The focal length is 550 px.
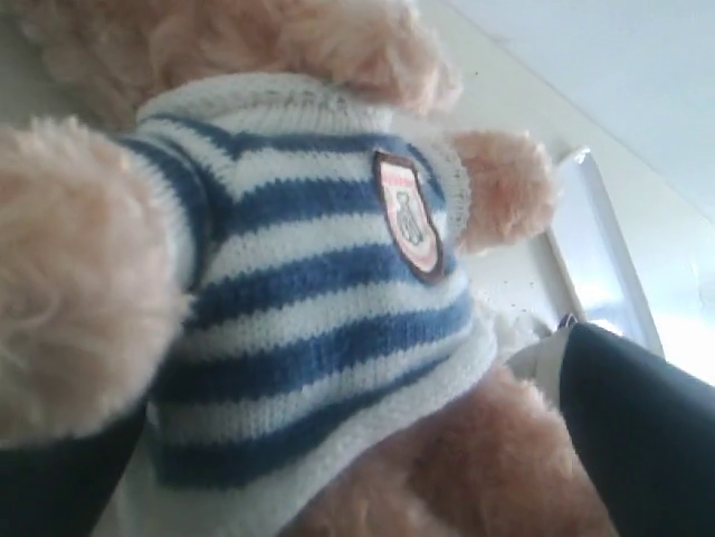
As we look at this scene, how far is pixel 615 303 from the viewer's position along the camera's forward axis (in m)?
0.555

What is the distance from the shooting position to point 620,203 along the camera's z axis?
644 millimetres

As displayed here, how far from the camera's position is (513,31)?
1.589ft

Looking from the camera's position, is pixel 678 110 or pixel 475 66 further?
pixel 678 110

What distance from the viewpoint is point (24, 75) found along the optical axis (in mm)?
173

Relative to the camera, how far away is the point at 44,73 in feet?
0.585

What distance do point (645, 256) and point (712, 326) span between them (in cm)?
27.7

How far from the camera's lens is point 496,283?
0.374 meters

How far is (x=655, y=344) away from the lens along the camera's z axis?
0.608 metres

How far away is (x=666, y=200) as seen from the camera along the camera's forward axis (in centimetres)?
79.5

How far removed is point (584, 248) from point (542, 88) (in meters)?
0.162

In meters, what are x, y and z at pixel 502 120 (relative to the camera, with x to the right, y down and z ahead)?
(0.120, -0.101, 0.452)

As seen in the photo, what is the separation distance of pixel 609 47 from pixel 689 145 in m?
0.273

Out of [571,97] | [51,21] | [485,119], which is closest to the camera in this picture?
[51,21]

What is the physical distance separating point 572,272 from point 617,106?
23.6 centimetres

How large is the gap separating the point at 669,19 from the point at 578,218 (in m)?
0.186

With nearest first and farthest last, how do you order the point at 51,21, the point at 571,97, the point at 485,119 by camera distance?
the point at 51,21 < the point at 485,119 < the point at 571,97

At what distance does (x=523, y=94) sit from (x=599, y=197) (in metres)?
0.168

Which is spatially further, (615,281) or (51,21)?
(615,281)

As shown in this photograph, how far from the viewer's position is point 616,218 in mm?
614

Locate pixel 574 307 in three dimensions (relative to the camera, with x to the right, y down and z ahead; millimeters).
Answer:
(183, 53, 462)

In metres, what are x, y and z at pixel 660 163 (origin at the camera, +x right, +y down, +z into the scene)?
(0.413, -0.108, 0.752)

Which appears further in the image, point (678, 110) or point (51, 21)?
point (678, 110)
